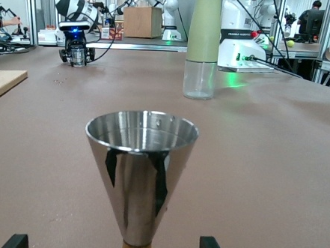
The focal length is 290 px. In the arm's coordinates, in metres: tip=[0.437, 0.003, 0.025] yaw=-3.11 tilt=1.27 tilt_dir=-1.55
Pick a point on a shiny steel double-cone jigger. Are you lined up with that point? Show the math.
Shiny steel double-cone jigger: at (141, 196)
Where the gripper would land if lowered straight down: (115, 240)
Error right in the picture ≈ 0.012 m
Error up in the picture ≈ -0.031 m (as if seen from straight overhead; perspective puts the point's pixel above the landing spot)
Picture right, in the arm's axes = (cos(yaw), sin(yaw)) = (cos(-3.11), sin(-3.11)) = (-1.000, -0.032)
Picture up, in the arm's axes = (-sin(yaw), cos(yaw)) = (0.032, -1.000)
Move = error right × picture right + error up × picture up = 0.012 × (-1.000, -0.032) + (-0.031) × (0.032, -1.000) = (-0.013, 0.031) m
New position = tip + move = (0.437, 0.003) + (-0.013, 0.031) = (0.424, 0.034) m
Distance to move = √((-0.013)² + 0.031²) = 0.034 m
Lined up (within 0.02 m)? 0.034 ≥ 0.02, so no
